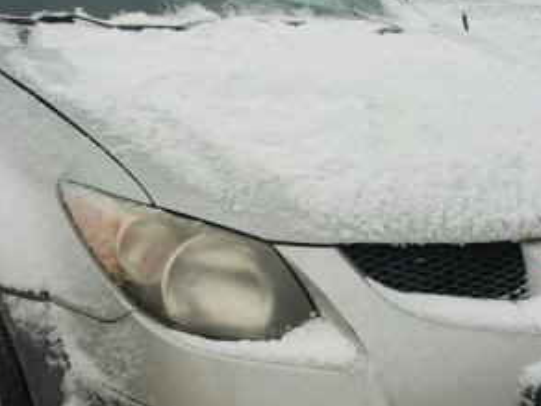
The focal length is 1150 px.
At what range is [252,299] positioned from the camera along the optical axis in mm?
2033

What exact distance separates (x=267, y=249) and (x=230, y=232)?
7cm

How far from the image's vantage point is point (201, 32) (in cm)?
296

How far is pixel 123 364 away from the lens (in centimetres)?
201

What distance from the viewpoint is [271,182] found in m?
2.13

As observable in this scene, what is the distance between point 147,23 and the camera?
2995 millimetres

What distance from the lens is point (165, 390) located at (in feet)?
6.48

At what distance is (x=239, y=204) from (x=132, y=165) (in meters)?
0.23

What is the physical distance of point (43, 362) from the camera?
212 centimetres

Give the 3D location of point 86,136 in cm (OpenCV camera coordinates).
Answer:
(-36, -13, 223)

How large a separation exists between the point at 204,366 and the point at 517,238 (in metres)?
0.64

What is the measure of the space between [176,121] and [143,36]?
64 centimetres

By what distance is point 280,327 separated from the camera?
79.7 inches

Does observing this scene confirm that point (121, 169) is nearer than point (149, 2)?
Yes

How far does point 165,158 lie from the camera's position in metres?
2.17

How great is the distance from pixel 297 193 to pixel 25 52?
86cm

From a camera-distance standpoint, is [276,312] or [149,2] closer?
[276,312]

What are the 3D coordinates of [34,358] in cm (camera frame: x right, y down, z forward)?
(-44, 29, 214)

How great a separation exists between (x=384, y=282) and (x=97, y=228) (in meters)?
0.53

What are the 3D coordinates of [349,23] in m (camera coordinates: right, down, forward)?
(0.22, -0.51, 3.31)

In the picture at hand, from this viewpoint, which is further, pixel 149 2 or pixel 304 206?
pixel 149 2
